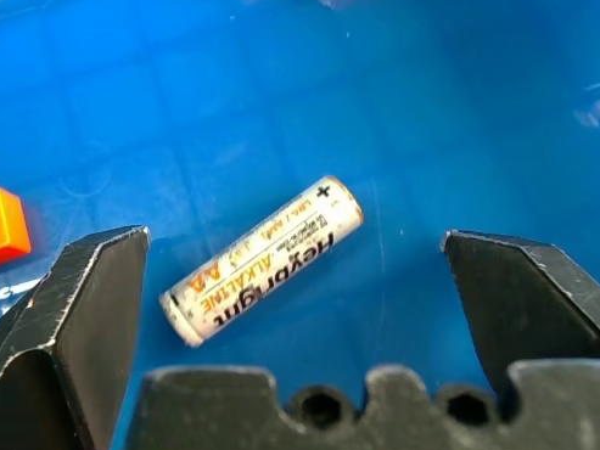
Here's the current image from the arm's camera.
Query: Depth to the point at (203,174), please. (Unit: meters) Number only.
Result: 0.126
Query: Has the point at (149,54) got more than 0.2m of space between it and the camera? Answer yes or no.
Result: No.
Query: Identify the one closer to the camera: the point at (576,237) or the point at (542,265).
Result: point at (542,265)
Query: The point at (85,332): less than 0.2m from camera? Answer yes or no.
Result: Yes.
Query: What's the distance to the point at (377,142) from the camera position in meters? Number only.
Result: 0.129
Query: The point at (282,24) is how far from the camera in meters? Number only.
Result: 0.137
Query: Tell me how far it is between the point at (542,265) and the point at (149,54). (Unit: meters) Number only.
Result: 0.113
